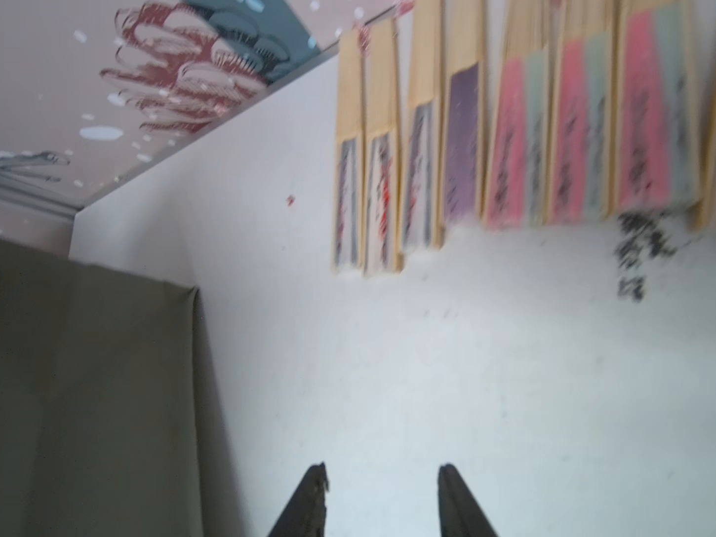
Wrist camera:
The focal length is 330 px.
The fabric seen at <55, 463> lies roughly 26 cm from the fingertips.
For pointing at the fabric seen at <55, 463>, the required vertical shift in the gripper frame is down.
